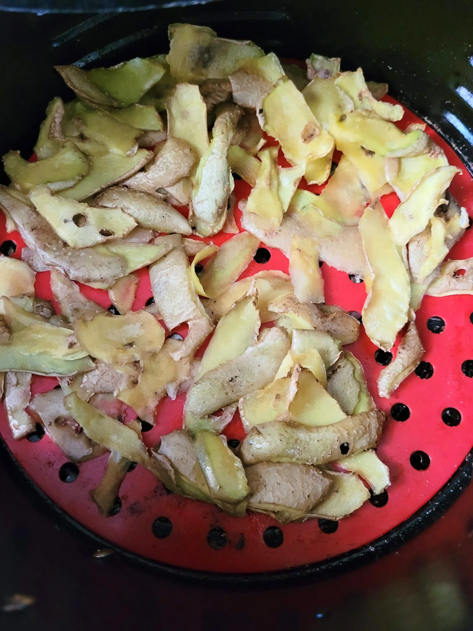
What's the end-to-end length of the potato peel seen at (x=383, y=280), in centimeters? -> 6.4 cm.
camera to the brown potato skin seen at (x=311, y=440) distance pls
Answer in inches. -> 11.7 in.
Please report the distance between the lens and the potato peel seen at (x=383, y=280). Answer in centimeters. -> 32.3 cm.
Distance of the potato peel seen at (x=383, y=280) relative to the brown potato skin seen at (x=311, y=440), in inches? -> 3.1 in.
